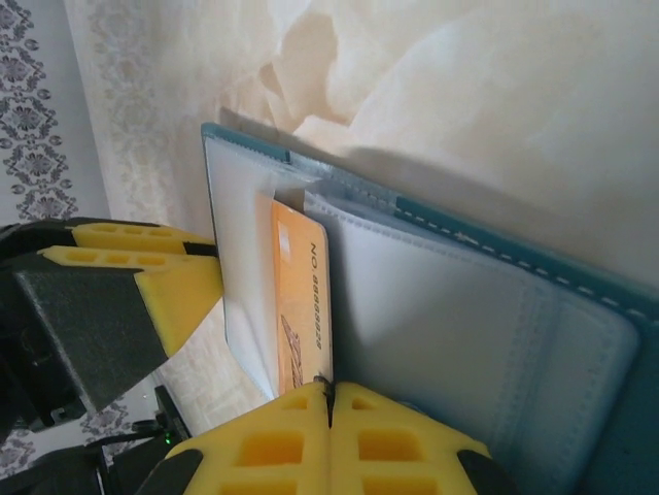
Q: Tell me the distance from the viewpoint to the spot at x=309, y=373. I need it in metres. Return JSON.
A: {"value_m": 0.102}
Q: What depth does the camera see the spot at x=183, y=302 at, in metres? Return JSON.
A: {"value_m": 0.152}
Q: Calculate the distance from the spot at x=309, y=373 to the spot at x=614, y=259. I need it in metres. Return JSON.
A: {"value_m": 0.072}
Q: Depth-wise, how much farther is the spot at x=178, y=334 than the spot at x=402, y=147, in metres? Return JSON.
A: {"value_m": 0.070}
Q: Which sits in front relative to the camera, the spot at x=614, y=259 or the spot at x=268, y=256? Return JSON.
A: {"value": "spot at x=614, y=259"}
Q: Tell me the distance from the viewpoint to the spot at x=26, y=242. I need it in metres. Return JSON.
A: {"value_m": 0.166}
